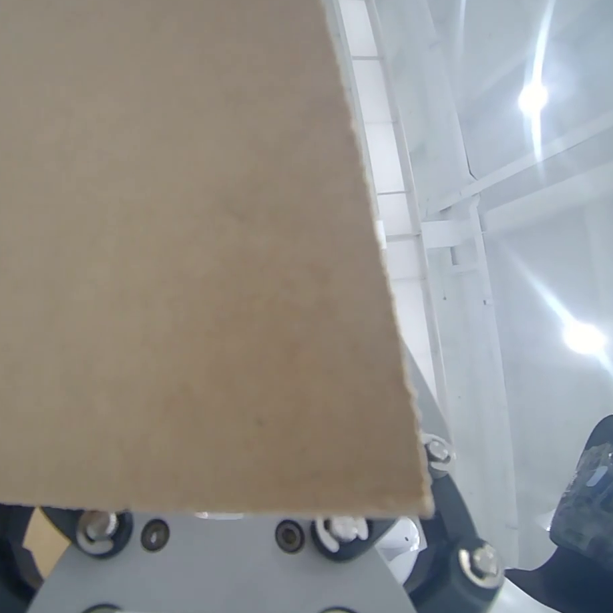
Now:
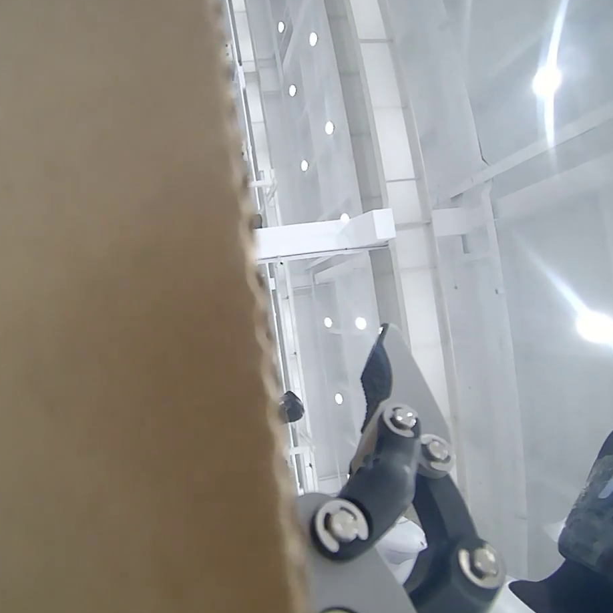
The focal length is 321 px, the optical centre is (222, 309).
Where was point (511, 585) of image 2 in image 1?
[507, 573]
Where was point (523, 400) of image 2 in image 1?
[512, 409]
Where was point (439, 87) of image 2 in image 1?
[428, 104]
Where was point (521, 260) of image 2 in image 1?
[509, 271]
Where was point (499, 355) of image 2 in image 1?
[488, 365]
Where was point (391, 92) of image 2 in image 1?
[382, 108]
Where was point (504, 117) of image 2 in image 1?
[492, 133]
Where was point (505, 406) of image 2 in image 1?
[495, 416]
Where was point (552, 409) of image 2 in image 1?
[541, 418]
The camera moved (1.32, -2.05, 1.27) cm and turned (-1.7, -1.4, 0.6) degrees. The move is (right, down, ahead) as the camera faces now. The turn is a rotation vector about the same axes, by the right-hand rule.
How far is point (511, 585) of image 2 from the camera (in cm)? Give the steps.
Same point in image 1: (507, 573)
Lens distortion: too large to triangulate
Depth by eye ≈ 33.7 cm
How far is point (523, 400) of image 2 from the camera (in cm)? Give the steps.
Same point in image 1: (512, 409)
Lens distortion: too large to triangulate
Depth by eye ≈ 403.1 cm
